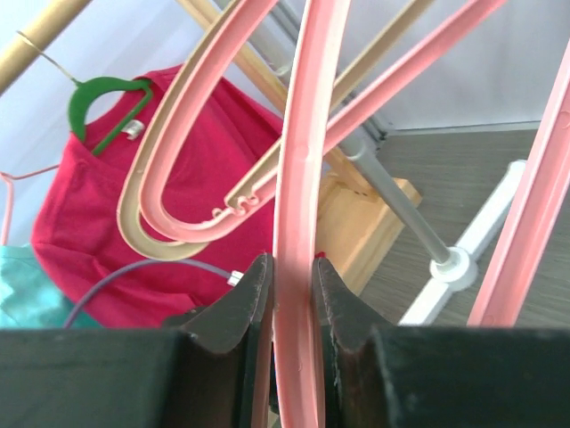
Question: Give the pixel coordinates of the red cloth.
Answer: (195, 178)

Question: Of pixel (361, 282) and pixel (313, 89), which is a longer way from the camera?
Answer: Pixel (361, 282)

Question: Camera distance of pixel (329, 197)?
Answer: 83.5 cm

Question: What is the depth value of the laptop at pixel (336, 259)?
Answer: I can't tell, because I don't see any laptop.

